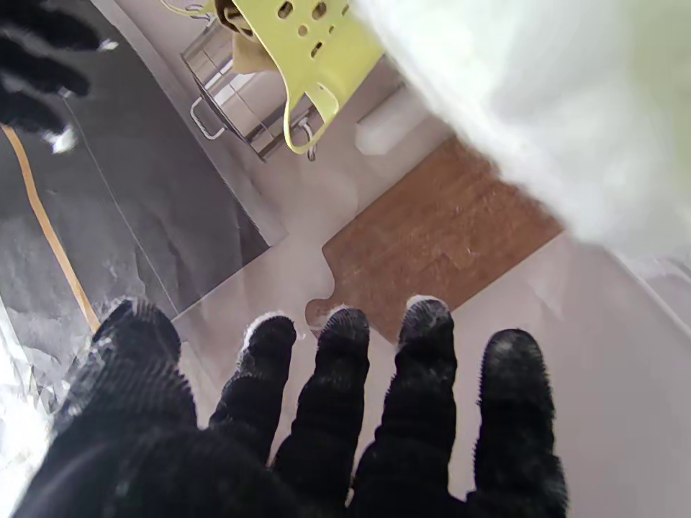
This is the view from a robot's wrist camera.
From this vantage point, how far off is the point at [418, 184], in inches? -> It's 19.0 inches away.
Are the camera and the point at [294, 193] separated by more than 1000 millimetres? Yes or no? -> no
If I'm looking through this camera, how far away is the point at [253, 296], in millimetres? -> Looks like 530 millimetres.
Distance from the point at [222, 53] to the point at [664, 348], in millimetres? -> Around 668 millimetres, point to point.
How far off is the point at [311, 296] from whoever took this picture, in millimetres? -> Roughly 509 millimetres.
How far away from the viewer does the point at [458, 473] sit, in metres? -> Somewhere near 0.445 metres.
